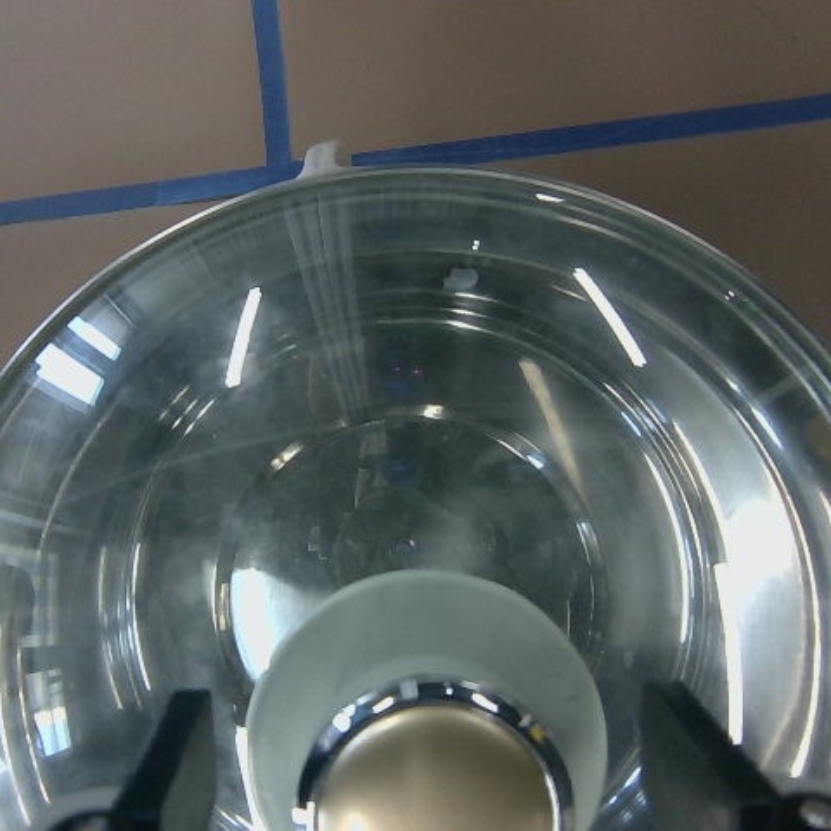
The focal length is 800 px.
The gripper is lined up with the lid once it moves 1.2 cm left and 6.3 cm up.
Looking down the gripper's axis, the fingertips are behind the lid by 10.4 cm.
